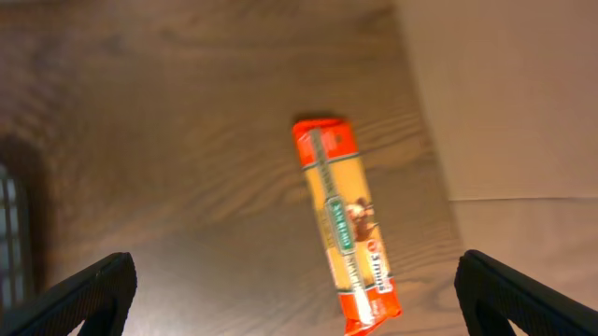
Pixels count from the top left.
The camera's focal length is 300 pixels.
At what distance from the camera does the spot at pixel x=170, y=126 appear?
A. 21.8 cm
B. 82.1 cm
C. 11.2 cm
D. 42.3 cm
D.
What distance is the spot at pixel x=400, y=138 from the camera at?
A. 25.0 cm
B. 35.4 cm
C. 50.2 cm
C.
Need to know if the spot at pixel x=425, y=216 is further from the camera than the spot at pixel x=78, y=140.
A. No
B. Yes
B.
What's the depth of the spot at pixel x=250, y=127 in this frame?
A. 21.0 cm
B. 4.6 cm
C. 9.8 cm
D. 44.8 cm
D.
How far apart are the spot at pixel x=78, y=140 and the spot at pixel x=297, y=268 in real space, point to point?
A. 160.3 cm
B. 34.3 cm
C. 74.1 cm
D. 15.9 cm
B.
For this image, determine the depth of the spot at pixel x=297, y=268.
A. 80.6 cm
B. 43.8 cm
B.
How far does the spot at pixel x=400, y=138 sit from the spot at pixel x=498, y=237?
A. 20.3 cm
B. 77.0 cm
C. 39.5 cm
A.
